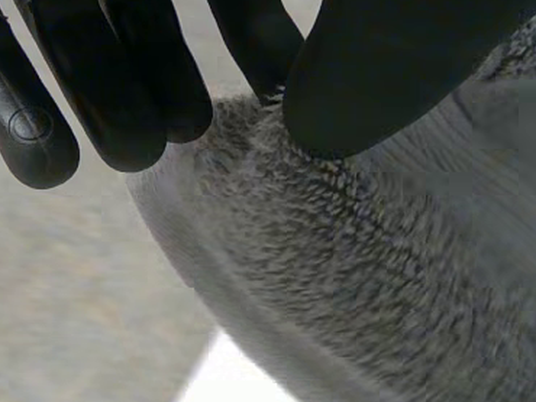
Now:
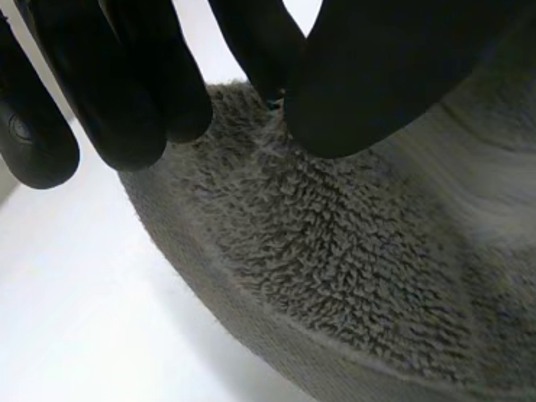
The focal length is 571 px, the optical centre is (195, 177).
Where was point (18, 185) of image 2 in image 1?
[205, 349]
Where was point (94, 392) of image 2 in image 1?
out of view
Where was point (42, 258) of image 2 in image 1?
out of view
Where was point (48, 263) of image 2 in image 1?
out of view
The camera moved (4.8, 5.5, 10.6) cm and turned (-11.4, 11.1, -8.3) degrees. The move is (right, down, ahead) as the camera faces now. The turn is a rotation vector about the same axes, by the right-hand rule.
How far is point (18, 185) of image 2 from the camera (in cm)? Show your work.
Match in image 1: (205, 349)
Lens distortion: small
With the camera's turn undone = (205, 349) rotated by (11.4, -11.1, 8.3) degrees = (79, 224)
Shift in x = 79 - 18 = 61 px
Pixels from centre = 79 - 195 = -116 px
Depth = (focal length * move right - pixels from centre * move ahead) / shift = (571 * 4.8 - (-116) * 10.6) / 61 = (2740.8 - (-1229.6)) / 61 = 3970.4 / 61 = 65.1 cm
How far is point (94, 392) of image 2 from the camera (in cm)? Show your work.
Match in image 1: out of view, so can't triangulate
Depth ≈ 29.6 cm
